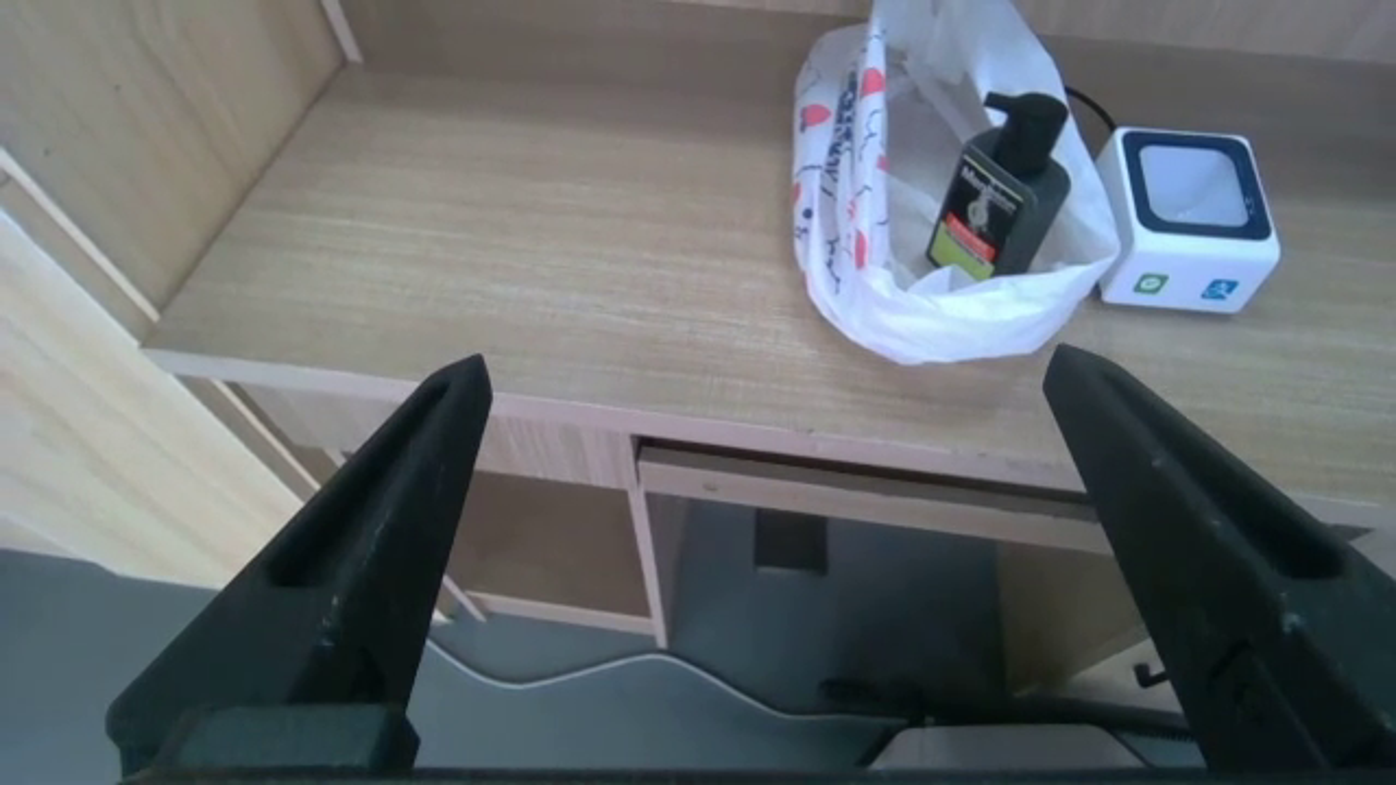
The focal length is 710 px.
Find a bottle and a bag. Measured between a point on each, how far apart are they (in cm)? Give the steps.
Bottle: at (1011, 186), depth ≈ 42.1 cm
Bag: at (899, 75), depth ≈ 61.0 cm
Difference across the image ≈ 15.5 cm
Depth difference = 61.0 - 42.1 = 18.9 cm
Total distance = √(difference across the image² + depth difference²) = √(15.5² + 18.9²) = 24.4 cm
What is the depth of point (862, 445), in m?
0.454
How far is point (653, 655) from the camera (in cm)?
105.5
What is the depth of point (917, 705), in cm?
101.4
